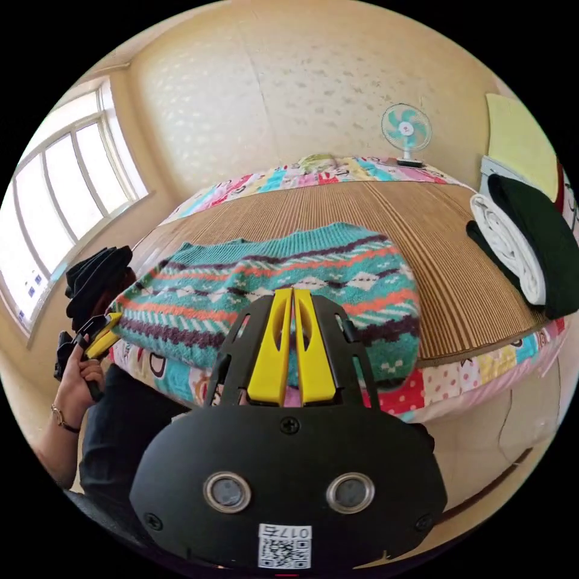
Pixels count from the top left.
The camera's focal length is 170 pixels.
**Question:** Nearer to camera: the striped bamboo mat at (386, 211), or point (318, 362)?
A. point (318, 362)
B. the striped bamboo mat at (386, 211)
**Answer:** A.

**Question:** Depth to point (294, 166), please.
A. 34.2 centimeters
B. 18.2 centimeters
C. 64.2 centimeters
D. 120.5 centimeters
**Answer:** D.

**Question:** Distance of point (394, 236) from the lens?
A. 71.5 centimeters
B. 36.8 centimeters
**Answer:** B.

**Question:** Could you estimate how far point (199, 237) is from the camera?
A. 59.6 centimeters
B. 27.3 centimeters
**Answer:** A.

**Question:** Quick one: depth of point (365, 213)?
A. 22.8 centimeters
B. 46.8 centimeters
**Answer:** B.

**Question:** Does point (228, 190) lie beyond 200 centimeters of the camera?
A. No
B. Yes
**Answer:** A.

